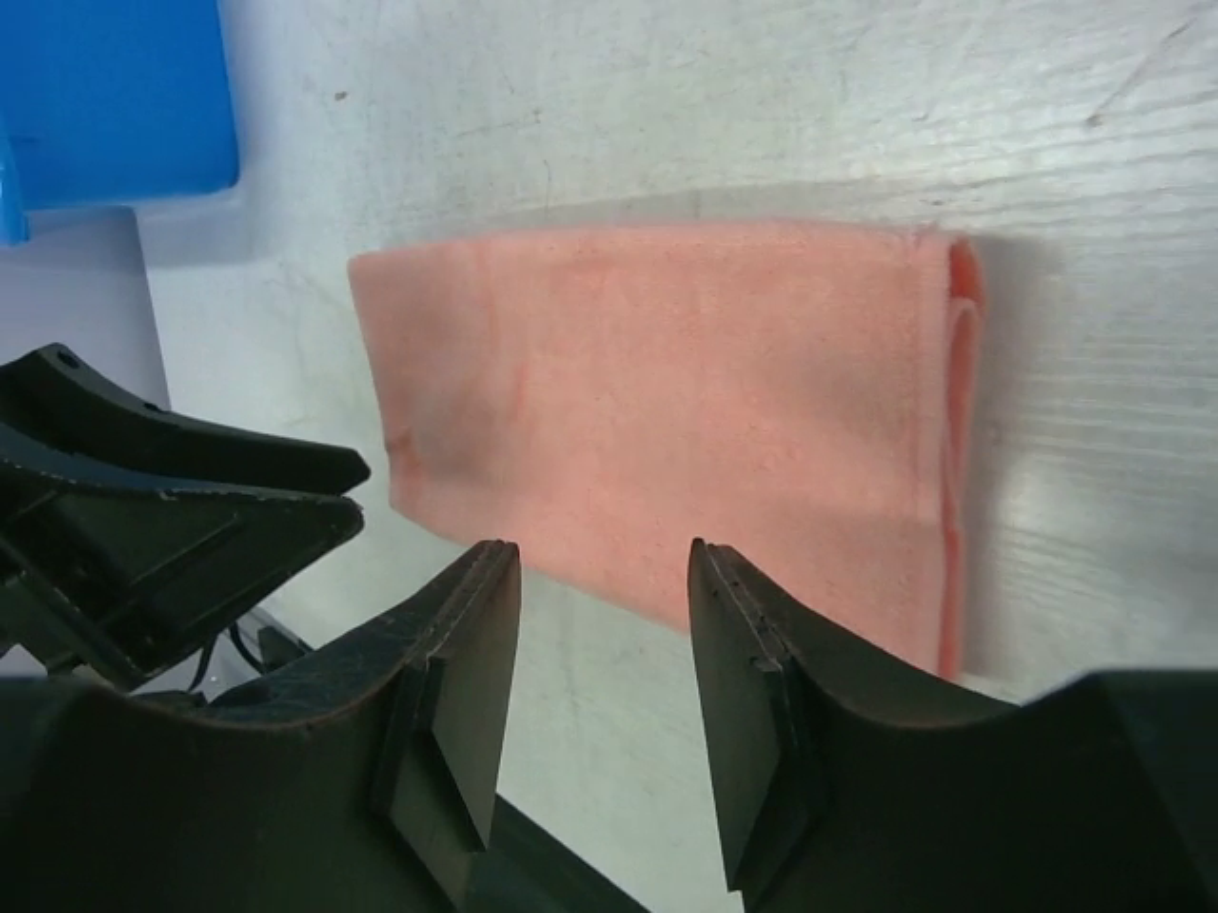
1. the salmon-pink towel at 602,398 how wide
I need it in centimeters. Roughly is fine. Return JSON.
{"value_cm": 12}
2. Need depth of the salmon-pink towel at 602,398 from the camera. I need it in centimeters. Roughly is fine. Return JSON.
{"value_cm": 24}
